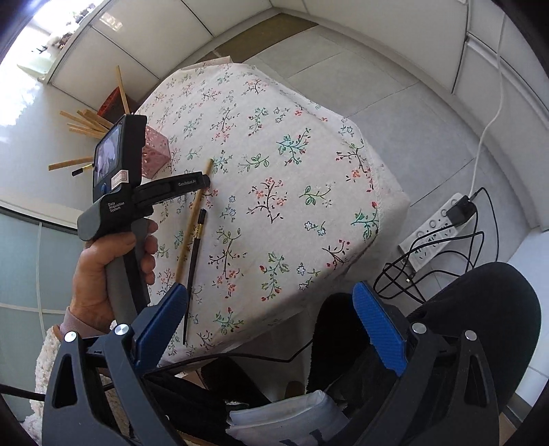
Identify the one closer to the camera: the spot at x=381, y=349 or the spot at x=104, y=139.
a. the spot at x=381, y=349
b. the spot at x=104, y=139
a
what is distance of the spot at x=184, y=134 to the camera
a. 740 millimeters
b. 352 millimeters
b
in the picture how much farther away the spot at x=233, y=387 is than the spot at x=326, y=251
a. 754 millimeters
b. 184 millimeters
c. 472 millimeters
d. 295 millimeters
b
